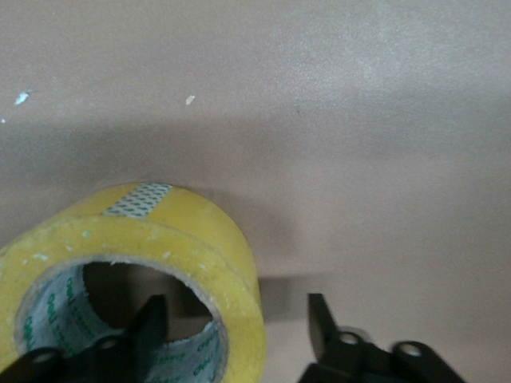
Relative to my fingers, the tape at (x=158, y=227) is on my left.
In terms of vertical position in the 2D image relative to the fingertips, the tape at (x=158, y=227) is further up.
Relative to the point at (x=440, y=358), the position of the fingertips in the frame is higher.
